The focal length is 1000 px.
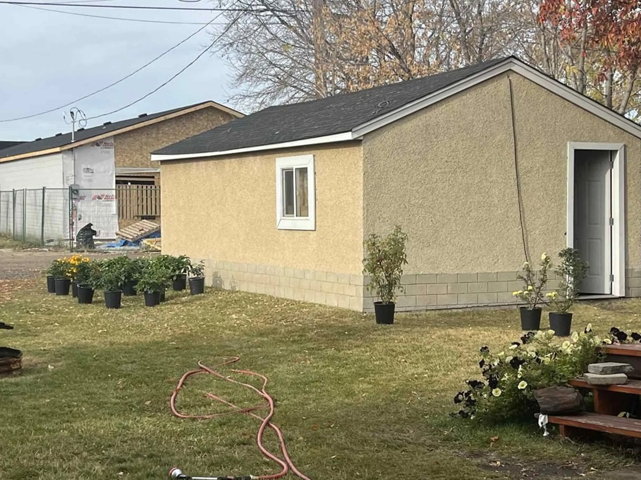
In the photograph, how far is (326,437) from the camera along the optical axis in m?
7.30

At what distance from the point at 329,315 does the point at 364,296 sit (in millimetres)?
581

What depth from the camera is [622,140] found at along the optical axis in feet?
53.8

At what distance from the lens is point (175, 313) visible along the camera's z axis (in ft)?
50.7

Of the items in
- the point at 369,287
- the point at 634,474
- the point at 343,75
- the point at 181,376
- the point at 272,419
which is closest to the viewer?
the point at 634,474

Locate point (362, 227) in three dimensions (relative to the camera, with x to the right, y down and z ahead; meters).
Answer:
(0.61, -0.18, 14.50)

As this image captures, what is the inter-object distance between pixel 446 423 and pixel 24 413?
3.38 metres

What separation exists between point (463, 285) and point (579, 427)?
8198mm

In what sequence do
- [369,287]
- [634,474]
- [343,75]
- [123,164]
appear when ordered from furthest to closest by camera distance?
[123,164]
[343,75]
[369,287]
[634,474]

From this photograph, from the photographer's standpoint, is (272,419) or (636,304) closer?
(272,419)

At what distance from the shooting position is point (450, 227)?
15.1 meters

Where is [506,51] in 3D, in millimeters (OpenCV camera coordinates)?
(4744, -4821, 25467)

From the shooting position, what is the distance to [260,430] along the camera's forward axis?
7.28 metres

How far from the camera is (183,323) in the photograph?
1420 cm

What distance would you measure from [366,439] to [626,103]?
55.5ft

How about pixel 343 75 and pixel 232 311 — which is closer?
pixel 232 311

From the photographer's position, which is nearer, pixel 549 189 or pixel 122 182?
pixel 549 189

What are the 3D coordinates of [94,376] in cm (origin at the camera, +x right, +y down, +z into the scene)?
(-223, 135, 993)

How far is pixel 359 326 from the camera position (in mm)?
13433

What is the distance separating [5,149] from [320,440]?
48671mm

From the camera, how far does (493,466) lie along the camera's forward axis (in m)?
6.55

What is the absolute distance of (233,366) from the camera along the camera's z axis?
34.3 feet

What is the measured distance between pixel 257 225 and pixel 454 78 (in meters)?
4.52
